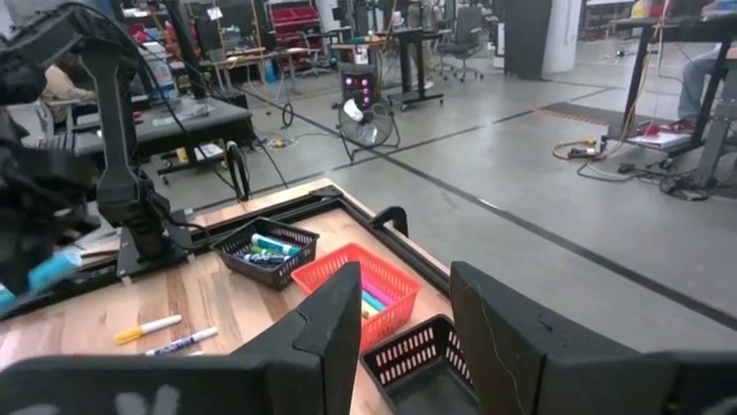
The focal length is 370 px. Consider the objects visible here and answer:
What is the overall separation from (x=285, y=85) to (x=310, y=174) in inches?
130.00

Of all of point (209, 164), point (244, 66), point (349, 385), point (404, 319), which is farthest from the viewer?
point (244, 66)

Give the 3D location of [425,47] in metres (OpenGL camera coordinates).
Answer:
(0.761, 2.198, -5.092)

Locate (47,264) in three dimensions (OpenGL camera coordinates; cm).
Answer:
(-32.3, -5.6, -37.0)

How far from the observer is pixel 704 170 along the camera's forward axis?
2393 millimetres

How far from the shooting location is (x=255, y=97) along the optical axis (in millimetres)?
5861

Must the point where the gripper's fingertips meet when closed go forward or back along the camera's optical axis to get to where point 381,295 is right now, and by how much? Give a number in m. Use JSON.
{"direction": "forward", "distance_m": 0.413}

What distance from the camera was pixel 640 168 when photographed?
2745mm

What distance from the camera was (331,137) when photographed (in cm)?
422.0

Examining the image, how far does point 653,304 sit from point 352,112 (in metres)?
2.73

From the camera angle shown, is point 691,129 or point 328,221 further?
point 691,129

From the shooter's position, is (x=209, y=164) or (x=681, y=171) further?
(x=209, y=164)

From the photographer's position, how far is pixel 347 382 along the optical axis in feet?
0.26

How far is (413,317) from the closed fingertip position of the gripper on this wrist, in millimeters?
417

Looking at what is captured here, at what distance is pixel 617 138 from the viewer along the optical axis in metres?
3.03

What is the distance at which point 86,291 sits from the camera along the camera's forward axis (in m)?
0.63

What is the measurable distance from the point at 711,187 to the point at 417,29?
11.110ft

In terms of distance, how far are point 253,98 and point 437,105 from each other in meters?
2.88

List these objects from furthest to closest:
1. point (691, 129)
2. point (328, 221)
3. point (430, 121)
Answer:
point (430, 121) > point (691, 129) > point (328, 221)

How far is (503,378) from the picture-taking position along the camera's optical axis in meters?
0.07

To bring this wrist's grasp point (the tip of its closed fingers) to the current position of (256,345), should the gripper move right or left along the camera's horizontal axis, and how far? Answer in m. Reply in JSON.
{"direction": "left", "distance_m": 0.029}

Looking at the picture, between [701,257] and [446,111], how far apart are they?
10.889 feet

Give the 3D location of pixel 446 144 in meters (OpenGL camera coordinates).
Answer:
(0.745, 0.623, -3.644)

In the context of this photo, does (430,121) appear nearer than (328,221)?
No

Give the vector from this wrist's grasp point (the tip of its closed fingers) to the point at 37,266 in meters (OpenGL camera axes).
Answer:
(-0.340, -0.039, -0.256)

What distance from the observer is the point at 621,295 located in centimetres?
164.6

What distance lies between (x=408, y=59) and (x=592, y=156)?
2631mm
